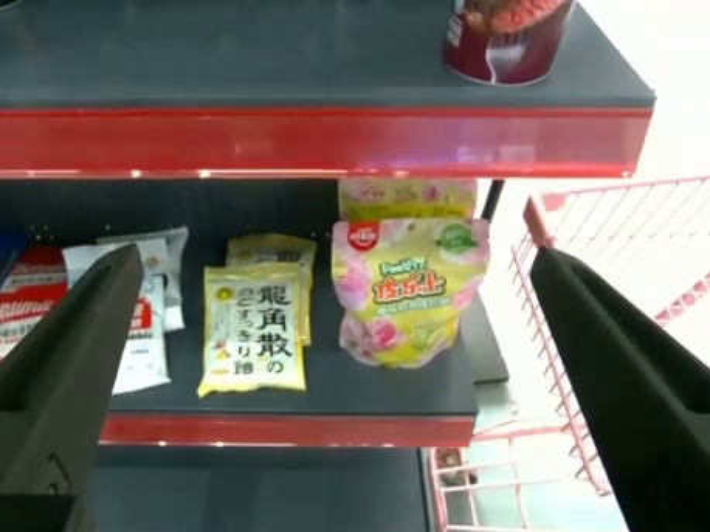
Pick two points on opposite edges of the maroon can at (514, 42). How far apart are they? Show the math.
True size ~ 6.5 cm
Edges: (445, 42), (560, 42)
Size in pixels = 560 - 445 = 115 px
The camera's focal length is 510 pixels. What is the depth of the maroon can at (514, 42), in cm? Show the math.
Depth = focal length * true size / size in pixels = 510 * 6.5 / 115 = 28.8 cm
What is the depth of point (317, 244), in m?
0.788
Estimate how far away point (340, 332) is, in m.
0.687
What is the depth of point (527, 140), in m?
0.306
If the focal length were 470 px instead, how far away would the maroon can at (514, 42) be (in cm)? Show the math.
Depth = focal length * true size / size in pixels = 470 * 6.5 / 115 = 26.6 cm
